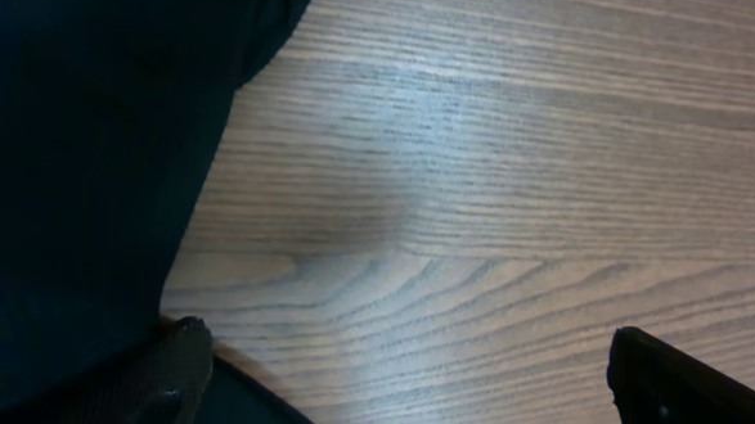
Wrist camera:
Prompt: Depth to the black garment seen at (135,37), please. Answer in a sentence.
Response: The depth of the black garment seen at (135,37) is 15.3 cm.

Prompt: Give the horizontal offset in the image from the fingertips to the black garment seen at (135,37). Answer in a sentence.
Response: Measured sideways from the fingers, the position of the black garment seen at (135,37) is 10.3 cm to the left.

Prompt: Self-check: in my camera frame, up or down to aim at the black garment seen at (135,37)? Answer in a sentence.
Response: Judging by the wrist camera, the tool tip reaches alignment with the black garment seen at (135,37) by moving up.

